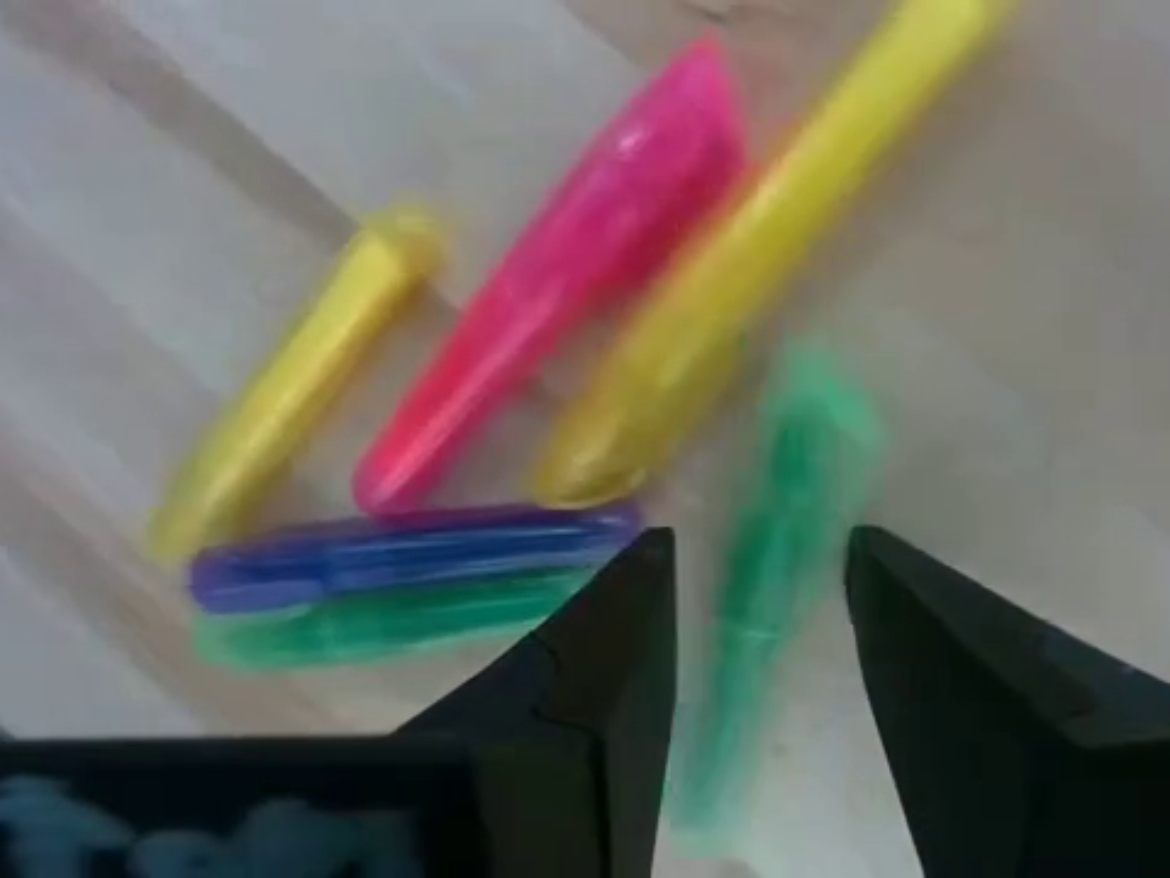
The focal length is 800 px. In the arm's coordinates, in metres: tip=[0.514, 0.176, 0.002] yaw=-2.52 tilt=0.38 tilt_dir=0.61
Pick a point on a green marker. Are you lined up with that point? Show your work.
Green marker: pixel (771, 549)
Going straight down, the gripper lands at: (787, 561)
Gap right in the image: about -0.003 m
Gap up in the image: about 0.001 m
Image right, in the arm's axes = (cos(yaw), sin(yaw)) = (cos(-2.52), sin(-2.52)) = (-0.813, -0.582)
Image up, in the arm's axes = (-sin(yaw), cos(yaw)) = (0.582, -0.813)
Move = gap right * image right + gap up * image up = -0.003 * (-0.813, -0.582) + 0.001 * (0.582, -0.813) = (0.003, 0.001) m
Target = tip + move = (0.514, 0.176) + (0.003, 0.001) = (0.517, 0.177) m
Distance to move = sqrt(0.003^2 + 0.001^2) = 0.003 m
Lined up (within 0.02 m)? 0.003 < 0.02, so yes
